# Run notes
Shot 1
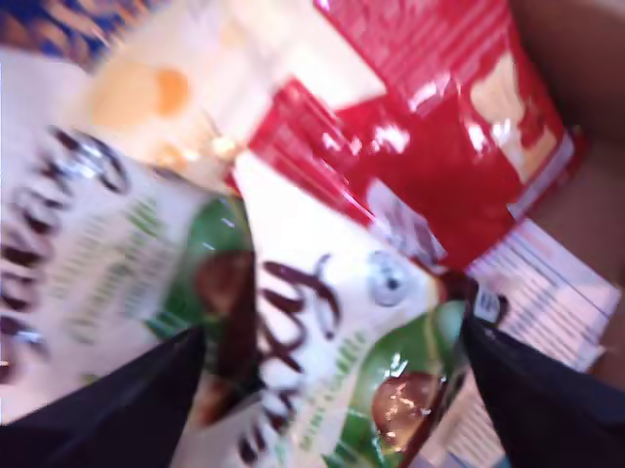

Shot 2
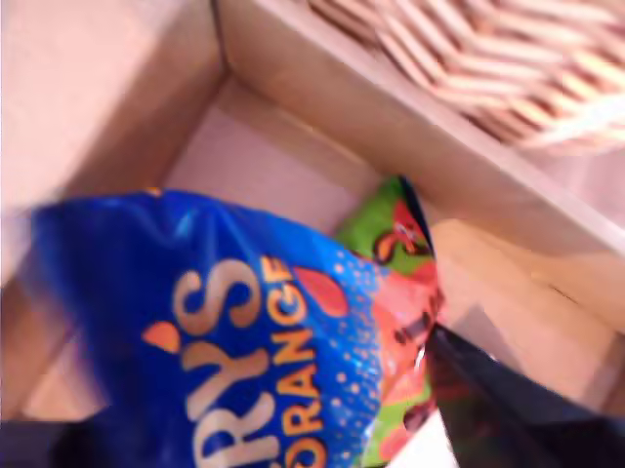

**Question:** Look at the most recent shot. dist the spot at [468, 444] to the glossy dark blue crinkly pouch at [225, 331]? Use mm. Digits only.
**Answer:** 61

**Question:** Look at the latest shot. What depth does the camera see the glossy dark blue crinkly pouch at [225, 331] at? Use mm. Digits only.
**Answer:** 89

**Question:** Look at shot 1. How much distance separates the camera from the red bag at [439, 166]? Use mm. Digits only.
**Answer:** 146

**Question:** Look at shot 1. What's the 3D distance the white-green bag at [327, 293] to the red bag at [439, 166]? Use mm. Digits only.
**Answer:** 66

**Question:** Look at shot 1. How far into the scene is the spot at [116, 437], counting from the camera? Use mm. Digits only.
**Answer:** 88

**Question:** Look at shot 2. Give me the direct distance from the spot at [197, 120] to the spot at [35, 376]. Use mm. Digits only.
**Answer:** 98

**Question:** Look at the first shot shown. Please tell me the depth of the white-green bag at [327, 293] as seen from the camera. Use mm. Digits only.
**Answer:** 106

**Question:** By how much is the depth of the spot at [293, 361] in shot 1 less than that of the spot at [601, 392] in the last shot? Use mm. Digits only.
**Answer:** 76

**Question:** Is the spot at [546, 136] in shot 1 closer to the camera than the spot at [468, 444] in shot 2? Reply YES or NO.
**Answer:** NO.

